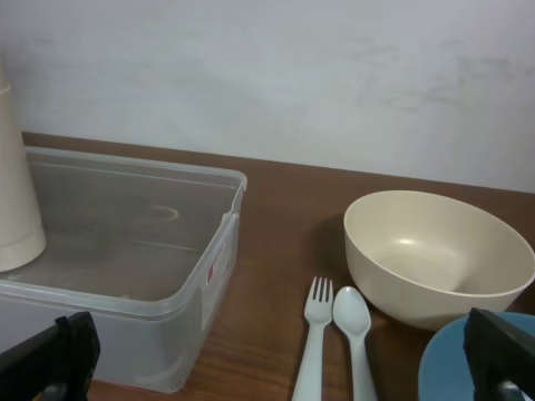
Input: Say whether the arm needs to shift left or right to align with the fork at (x=318, y=306).
Output: right
Input: Is the TCP nearer the container at (x=135, y=262) or the blue bowl at (x=445, y=377)?
Output: blue bowl
Input: Looking down the gripper's axis, how far ahead of the tips is the fork at (x=318, y=306) (cm)? Leave out the unit.
Output: 19
